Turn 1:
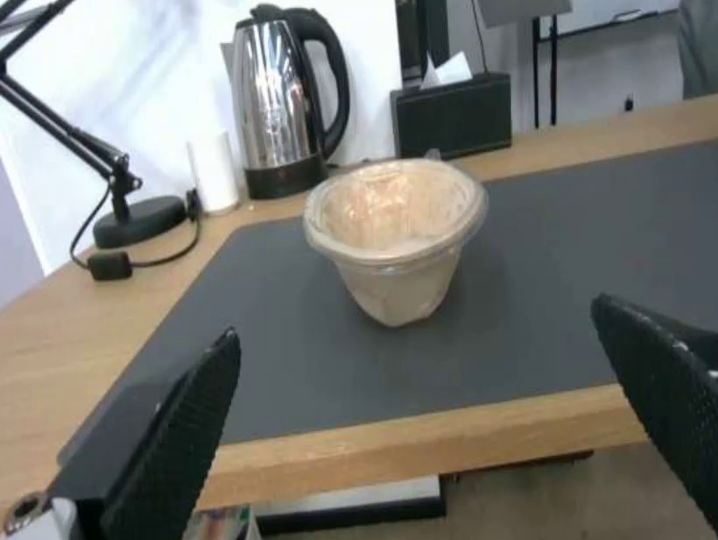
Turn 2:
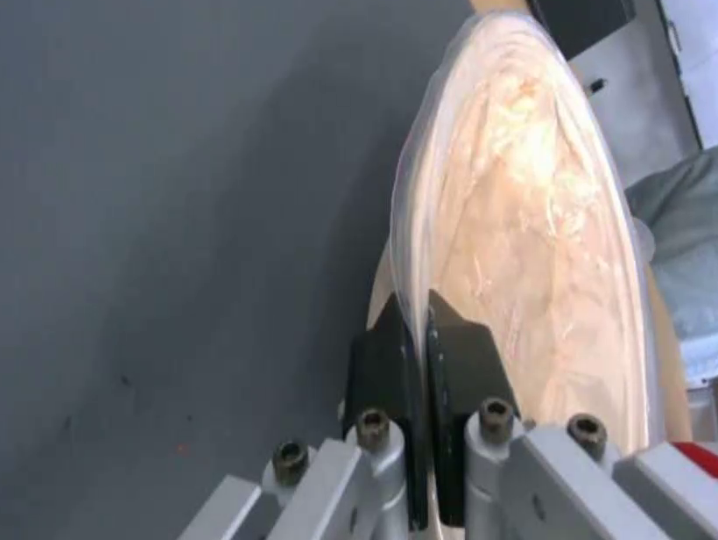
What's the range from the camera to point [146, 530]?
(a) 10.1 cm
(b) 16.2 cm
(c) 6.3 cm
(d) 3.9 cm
(a) 10.1 cm
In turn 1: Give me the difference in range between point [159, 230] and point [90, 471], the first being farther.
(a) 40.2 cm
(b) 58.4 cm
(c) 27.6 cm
(b) 58.4 cm
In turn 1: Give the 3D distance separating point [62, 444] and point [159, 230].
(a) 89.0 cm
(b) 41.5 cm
(b) 41.5 cm
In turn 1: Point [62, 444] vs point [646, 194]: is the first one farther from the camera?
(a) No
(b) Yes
(a) No
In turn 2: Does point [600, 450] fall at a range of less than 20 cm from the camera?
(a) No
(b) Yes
(b) Yes
